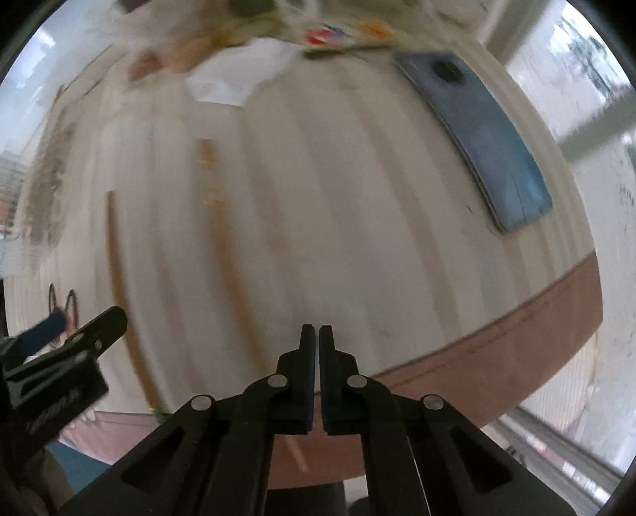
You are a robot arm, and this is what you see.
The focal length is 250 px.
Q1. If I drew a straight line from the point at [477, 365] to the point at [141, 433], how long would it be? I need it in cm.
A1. 26.8

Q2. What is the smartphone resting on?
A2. The smartphone is on the pale, striped wooden-looking surface.

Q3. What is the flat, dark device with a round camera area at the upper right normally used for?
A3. It is a smartphone, normally used for calls, messages, photos and going online.

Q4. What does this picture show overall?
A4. A wide-angle view past black gripper jaws shows a pale striped wooden-looking surface with a smartphone, a crumpled white tissue-like item and two long thin brown sticks or strips on it.

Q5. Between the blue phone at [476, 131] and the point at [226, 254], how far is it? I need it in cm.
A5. 18.9

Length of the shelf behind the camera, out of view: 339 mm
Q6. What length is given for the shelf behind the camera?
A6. The shelf behind the camera is given as 339 mm long.

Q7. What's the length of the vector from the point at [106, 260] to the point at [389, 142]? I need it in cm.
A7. 23.3

